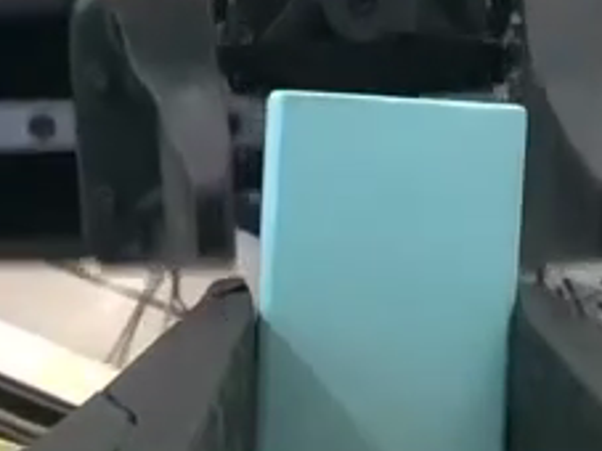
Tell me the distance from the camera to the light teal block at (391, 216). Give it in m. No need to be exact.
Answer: approximately 0.10 m
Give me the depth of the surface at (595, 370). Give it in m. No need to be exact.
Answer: approximately 0.08 m
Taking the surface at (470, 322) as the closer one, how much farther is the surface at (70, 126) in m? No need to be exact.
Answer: approximately 0.08 m
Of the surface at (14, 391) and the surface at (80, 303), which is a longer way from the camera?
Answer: the surface at (80, 303)
